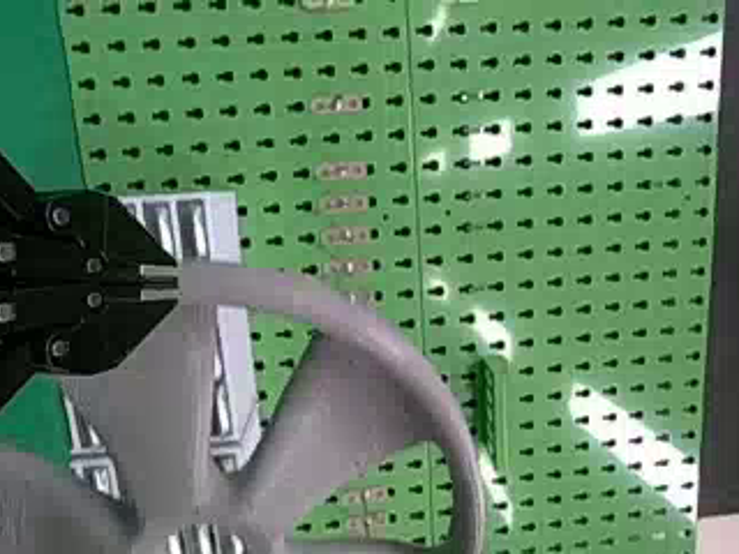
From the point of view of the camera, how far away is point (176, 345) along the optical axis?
22.6cm

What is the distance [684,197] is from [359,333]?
0.798 m

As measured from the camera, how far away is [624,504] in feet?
2.936

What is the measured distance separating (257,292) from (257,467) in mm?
92

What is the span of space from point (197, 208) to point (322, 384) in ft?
1.424

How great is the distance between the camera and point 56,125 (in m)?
0.678

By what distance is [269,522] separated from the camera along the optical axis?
0.788ft

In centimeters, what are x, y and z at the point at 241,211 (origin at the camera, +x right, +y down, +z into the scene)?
(-19.8, -10.2, 77.1)

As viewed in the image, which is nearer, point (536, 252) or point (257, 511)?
point (257, 511)

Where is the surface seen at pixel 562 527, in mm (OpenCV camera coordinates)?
(351, 456, 894)

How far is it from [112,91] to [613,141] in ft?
2.516

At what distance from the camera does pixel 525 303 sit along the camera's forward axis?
81.9 cm

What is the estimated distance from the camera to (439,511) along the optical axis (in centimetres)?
87.3

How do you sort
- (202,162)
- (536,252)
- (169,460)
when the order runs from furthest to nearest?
1. (536,252)
2. (202,162)
3. (169,460)

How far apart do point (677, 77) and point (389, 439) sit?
804mm

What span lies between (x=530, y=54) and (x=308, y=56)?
336 millimetres

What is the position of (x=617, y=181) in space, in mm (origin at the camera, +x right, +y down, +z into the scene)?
(400, -155, 796)

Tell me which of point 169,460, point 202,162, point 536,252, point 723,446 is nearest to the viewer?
point 169,460

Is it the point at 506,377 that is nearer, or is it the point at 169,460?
the point at 169,460

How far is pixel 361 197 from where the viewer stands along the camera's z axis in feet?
2.542

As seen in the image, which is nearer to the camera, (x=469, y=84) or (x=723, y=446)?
(x=469, y=84)

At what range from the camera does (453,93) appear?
0.756 m

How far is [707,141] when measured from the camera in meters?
0.793
